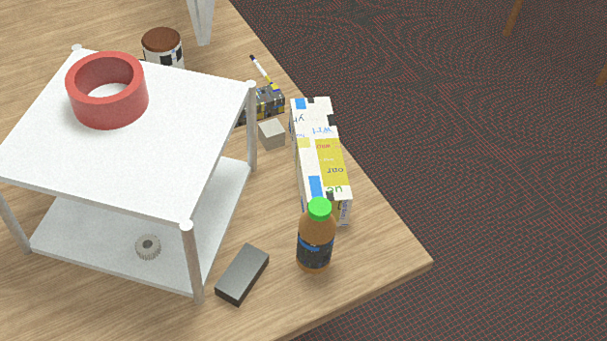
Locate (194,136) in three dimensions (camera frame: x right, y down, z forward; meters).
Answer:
(-0.139, -0.043, 0.743)

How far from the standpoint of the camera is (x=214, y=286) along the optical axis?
79.6 centimetres

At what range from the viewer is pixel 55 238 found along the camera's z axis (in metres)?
0.84

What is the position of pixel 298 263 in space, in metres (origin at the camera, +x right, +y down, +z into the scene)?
(-0.008, 0.133, 0.846)

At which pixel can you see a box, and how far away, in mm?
(319,156), 889 mm

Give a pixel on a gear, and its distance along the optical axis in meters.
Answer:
(148, 251), 0.817 meters

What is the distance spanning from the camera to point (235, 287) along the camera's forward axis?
797mm

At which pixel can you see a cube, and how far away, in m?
[272,134], 0.959 m

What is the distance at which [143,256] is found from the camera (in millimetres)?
821

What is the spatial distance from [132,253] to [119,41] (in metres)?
0.50

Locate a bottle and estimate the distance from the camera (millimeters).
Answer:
(315, 237), 770 millimeters

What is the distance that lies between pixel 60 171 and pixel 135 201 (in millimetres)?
108

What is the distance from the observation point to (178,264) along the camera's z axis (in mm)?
826

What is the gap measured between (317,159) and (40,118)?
39.5 centimetres

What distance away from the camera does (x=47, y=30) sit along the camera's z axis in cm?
114.8

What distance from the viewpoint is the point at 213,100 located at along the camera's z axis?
78.4 centimetres

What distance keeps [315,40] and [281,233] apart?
4.968 ft

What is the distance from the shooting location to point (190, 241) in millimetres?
676
